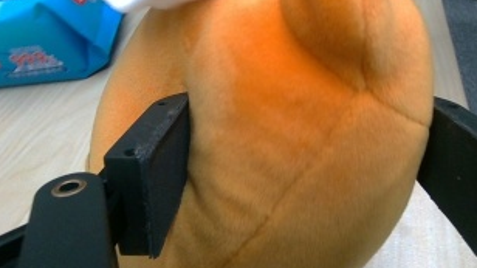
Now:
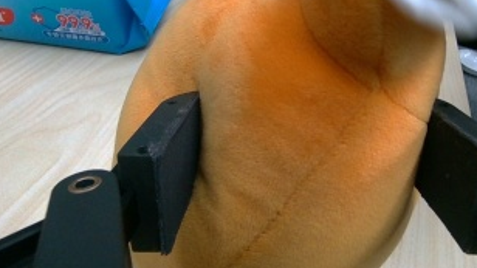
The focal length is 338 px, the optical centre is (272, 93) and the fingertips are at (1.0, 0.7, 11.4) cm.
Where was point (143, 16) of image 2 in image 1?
[93, 36]
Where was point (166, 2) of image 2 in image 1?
[120, 14]
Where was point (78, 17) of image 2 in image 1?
[30, 54]
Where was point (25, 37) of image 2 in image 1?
out of view
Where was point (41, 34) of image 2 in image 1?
[3, 78]
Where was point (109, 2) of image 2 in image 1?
[53, 31]
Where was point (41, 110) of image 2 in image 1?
[16, 152]
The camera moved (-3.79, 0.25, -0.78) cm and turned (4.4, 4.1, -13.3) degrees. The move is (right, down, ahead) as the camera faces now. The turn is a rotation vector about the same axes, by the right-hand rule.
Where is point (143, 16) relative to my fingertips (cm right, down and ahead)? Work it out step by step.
Same point in image 1: (93, 36)
Lens distortion: small
Corrected for the turn = (93, 36) rotated by (-4.4, -4.1, 13.3) degrees = (80, 17)
Parallax in x = 80 − 143 = -63 px
Pixels from centre = 80 − 272 = -192 px
Depth = (focal length × move right − pixels from centre × move ahead) / parallax = (338 × (-3.79) − (-192) × (-0.78)) / (-63) = (-1281.02 − 149.76) / (-63) = -1430.78 / (-63) = 22.7 cm
Right of the camera = (x − centre x) × depth / focal length = (143 − 272) × 22.7 / 338 = -8.7 cm
Down from the camera = (y − centre y) × depth / focal length = (16 − 93) × 22.7 / 338 = -5.2 cm
Offset = (right, down, depth) − fingertips = (-8.7, -5.2, 22.7) − (1.0, 0.7, 11.4) = (-9.7, -5.9, 11.3) cm
Is that point where the fingertips would close? no
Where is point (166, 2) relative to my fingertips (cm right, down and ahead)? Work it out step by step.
Same point in image 1: (120, 14)
Lens distortion: small
Corrected for the turn = (120, 14) rotated by (-4.4, -4.1, 13.3) degrees = (113, 3)
Parallax in x = 113 − 166 = -53 px
Pixels from centre = 113 − 272 = -159 px
Depth = (focal length × move right − pixels from centre × move ahead) / parallax = (338 × (-3.79) − (-159) × (-0.78)) / (-53) = (-1281.02 − 124.02) / (-53) = -1405.04 / (-53) = 26.5 cm
Right of the camera = (x − centre x) × depth / focal length = (166 − 272) × 26.5 / 338 = -8.3 cm
Down from the camera = (y − centre y) × depth / focal length = (2 − 93) × 26.5 / 338 = -7.1 cm
Offset = (right, down, depth) − fingertips = (-8.3, -7.1, 26.5) − (1.0, 0.7, 11.4) = (-9.3, -7.8, 15.1) cm
Is that point where the fingertips would close? no
